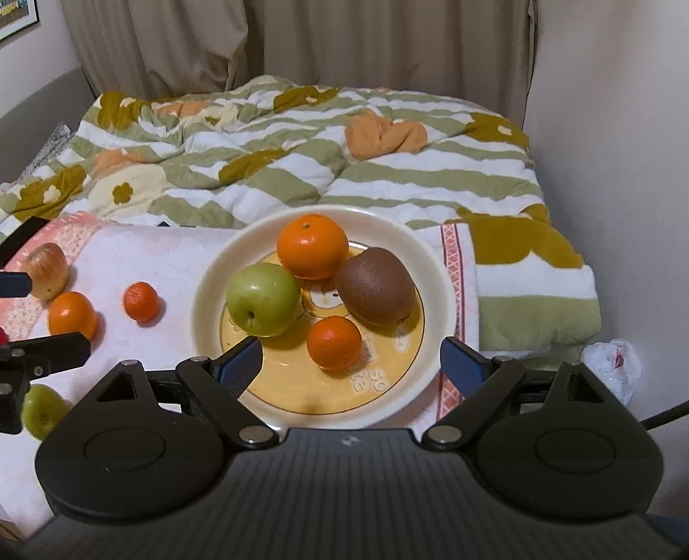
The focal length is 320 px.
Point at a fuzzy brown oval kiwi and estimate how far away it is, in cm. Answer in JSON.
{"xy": [375, 285], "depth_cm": 22.9}
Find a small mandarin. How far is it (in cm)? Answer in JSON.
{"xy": [335, 343], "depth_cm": 20.3}
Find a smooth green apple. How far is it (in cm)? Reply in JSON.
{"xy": [264, 300], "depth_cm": 21.1}
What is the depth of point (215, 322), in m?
0.242
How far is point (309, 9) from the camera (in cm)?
98.9
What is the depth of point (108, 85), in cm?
115.2
